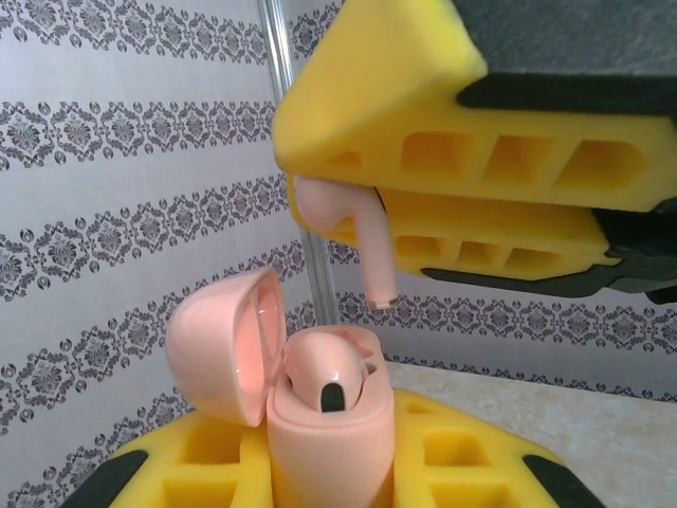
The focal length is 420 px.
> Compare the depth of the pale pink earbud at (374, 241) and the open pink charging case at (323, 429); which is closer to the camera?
The open pink charging case
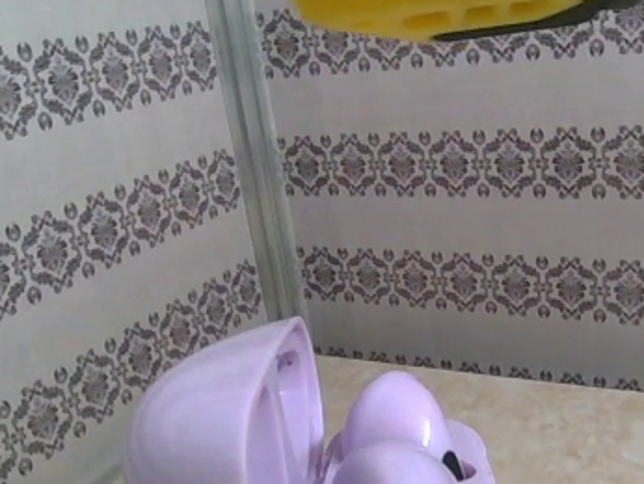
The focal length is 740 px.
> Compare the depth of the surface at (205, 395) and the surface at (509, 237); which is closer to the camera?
The surface at (205, 395)
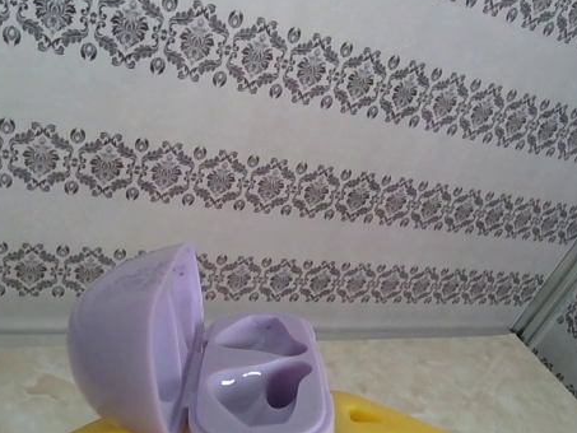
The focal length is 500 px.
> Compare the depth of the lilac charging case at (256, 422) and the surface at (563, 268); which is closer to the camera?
The lilac charging case at (256, 422)
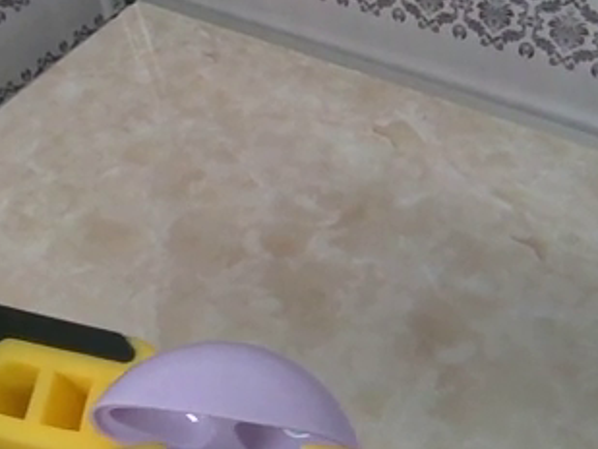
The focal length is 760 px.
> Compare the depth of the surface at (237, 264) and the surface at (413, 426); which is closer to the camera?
The surface at (413, 426)
